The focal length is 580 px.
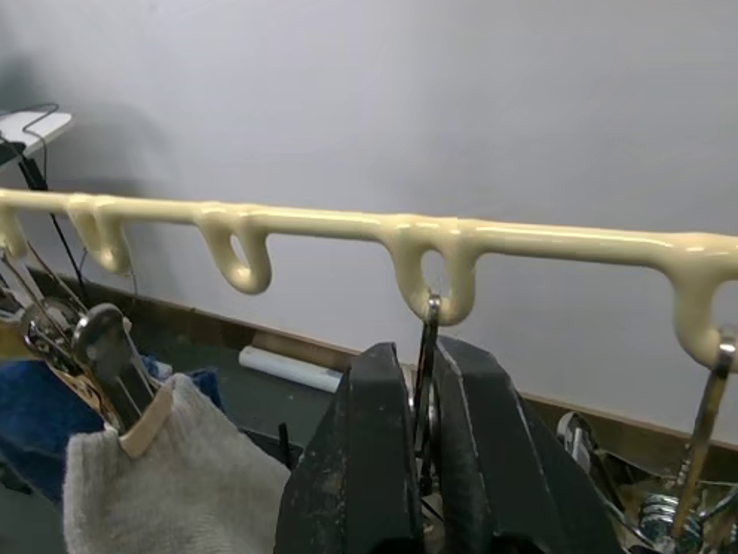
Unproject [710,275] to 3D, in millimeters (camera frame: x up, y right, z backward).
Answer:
(0, 52, -88)

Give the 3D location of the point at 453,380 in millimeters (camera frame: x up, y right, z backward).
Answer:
(-15, 12, -82)

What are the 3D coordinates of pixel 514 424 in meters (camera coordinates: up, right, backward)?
(-0.019, 0.019, -0.073)

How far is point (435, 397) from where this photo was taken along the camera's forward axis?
0.306 ft

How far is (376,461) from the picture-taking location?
67mm

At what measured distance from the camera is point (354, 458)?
0.068 metres

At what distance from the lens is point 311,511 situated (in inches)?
2.54

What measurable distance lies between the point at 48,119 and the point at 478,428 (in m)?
1.167

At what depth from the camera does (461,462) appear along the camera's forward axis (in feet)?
0.236

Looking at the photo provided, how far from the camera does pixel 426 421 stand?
97mm

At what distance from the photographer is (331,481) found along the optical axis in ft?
0.217

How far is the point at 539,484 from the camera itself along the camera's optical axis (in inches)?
2.56

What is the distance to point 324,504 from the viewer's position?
6.4 cm
